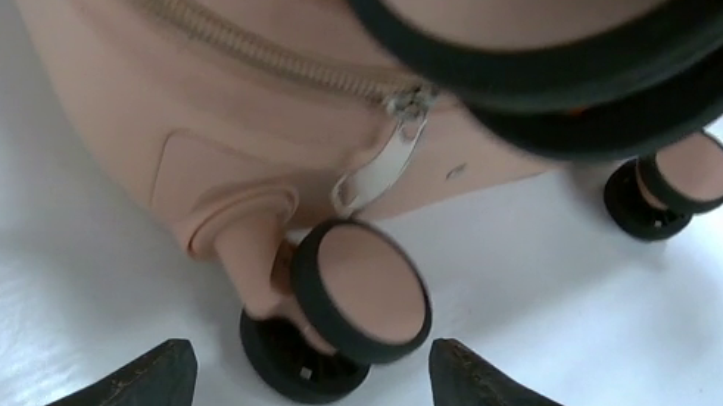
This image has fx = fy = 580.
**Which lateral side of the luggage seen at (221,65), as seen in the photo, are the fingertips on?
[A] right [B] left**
A

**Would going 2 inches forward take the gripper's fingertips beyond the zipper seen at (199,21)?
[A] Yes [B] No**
A

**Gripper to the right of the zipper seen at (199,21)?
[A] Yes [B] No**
A

